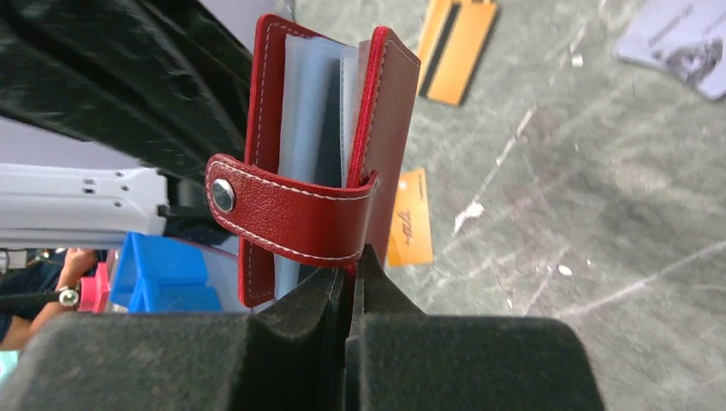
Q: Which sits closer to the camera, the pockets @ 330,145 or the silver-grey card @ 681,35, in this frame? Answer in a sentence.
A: The closer one is the pockets.
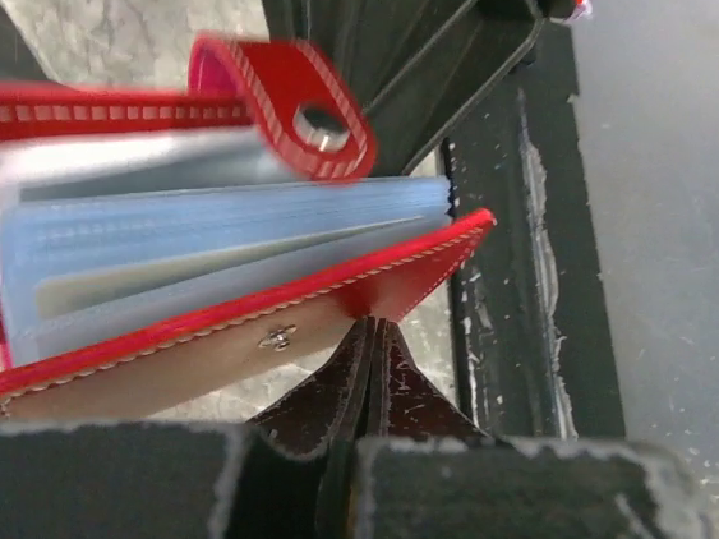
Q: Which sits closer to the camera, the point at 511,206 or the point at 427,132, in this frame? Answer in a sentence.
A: The closer one is the point at 427,132.
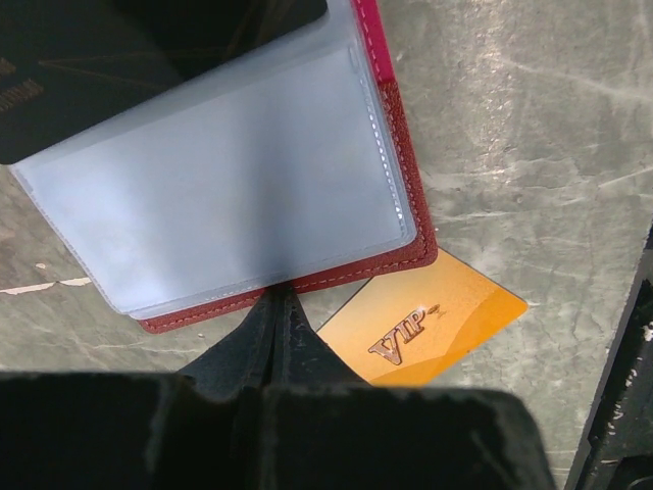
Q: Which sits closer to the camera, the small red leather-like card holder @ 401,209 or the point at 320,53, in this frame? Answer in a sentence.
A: The closer one is the point at 320,53.
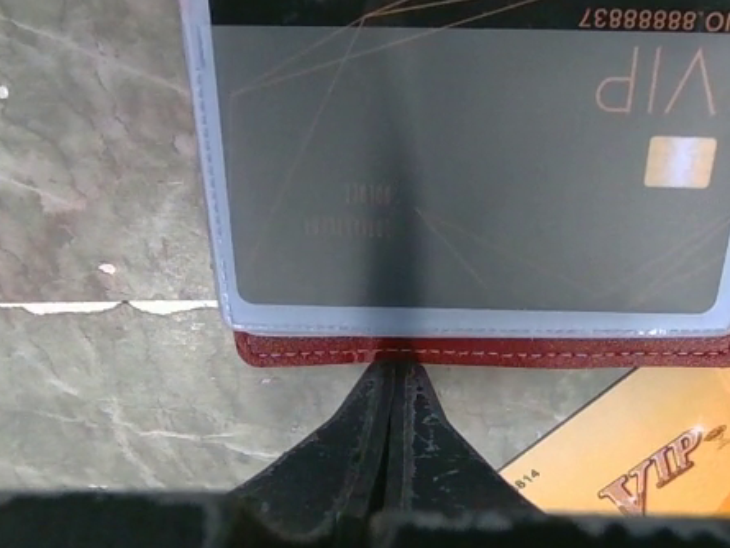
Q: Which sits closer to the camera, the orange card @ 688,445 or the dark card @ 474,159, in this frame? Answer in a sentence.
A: The closer one is the dark card.
